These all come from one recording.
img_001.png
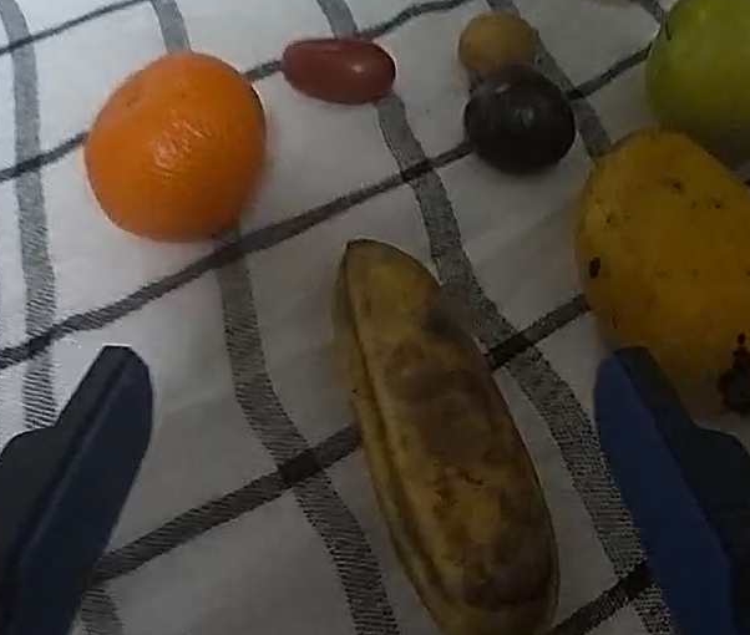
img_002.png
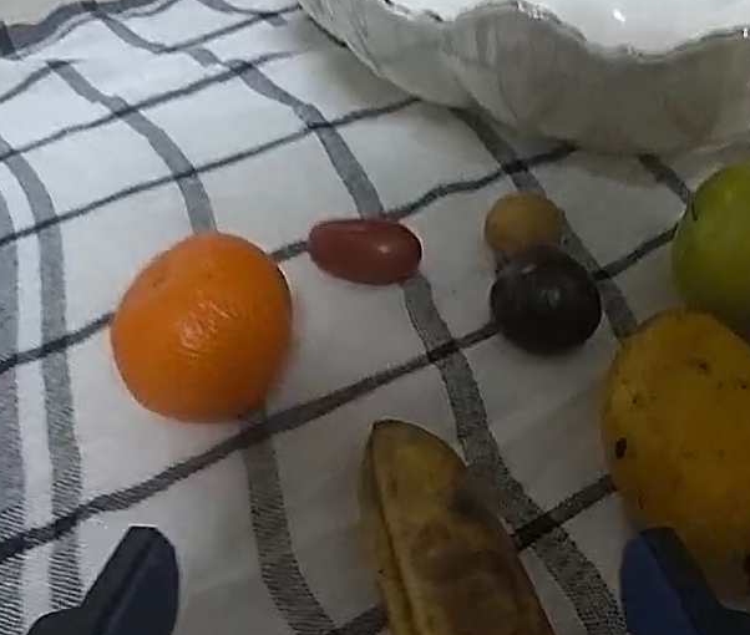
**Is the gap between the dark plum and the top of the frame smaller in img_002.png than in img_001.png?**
no

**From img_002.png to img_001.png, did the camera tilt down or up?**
down

